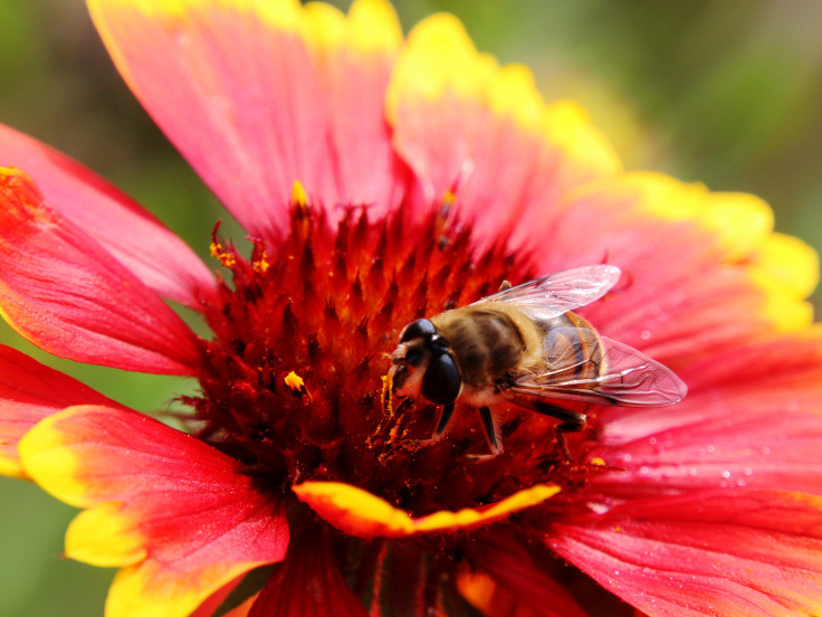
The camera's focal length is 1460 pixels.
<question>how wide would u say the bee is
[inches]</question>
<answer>0.3 in.</answer>
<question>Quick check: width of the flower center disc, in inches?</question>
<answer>0.8 in.</answer>
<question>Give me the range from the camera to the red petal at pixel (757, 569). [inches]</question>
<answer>2.7 in.</answer>
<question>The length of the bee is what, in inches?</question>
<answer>0.6 in.</answer>
